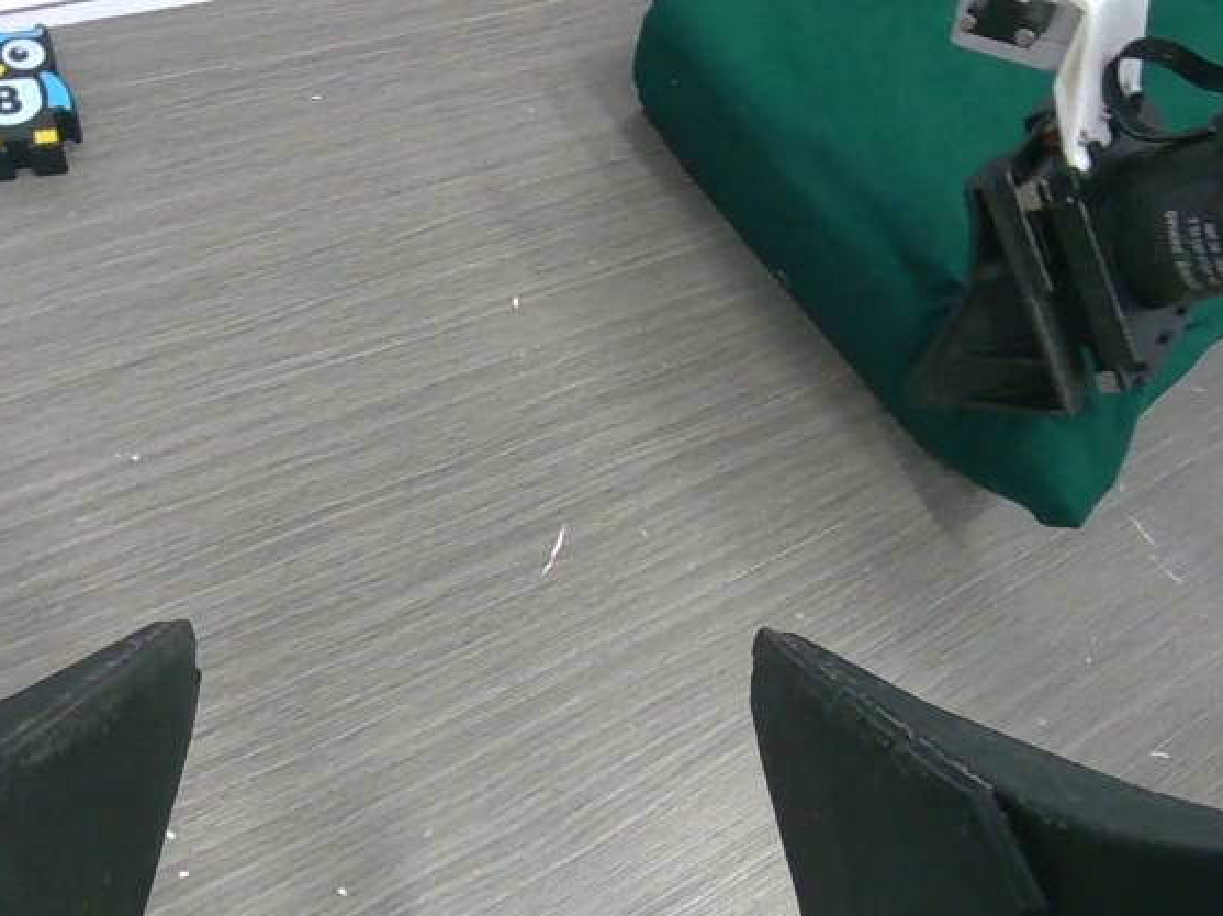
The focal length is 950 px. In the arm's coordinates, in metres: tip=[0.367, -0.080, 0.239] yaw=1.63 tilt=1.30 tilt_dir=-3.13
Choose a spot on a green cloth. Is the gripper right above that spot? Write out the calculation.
Green cloth: at (826, 115)
Going straight down, the gripper lands at: (365, 823)
Error right in the picture ≈ 0.191 m
Error up in the picture ≈ 0.314 m
Picture right, in the arm's axes = (cos(yaw), sin(yaw)) = (cos(1.63), sin(1.63)) = (-0.059, 0.998)
Picture up, in the arm's axes = (-sin(yaw), cos(yaw)) = (-0.998, -0.059)
Move = error right · picture right + error up · picture up = 0.191 · (-0.059, 0.998) + 0.314 · (-0.998, -0.059) = (-0.325, 0.172) m
Target = tip + move = (0.367, -0.080) + (-0.325, 0.172) = (0.042, 0.092) m
Length of the move = √((-0.325)² + 0.172²) = 0.368 m
Lined up (within 0.02 m)? 0.368 ≥ 0.02, so no
